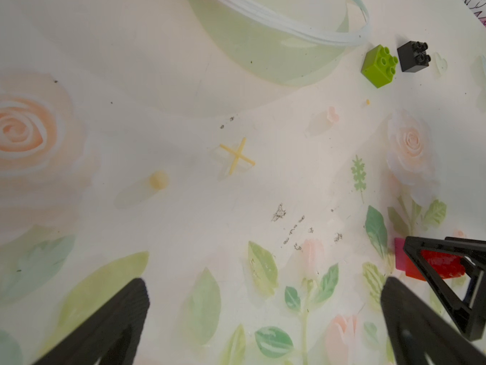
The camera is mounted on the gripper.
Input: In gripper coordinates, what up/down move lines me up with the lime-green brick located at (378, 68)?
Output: Go 1.8 inches up.
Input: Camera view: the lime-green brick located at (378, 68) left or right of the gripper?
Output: I'm going with right.
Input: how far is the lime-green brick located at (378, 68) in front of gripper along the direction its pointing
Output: 9.0 inches from the fingertips.
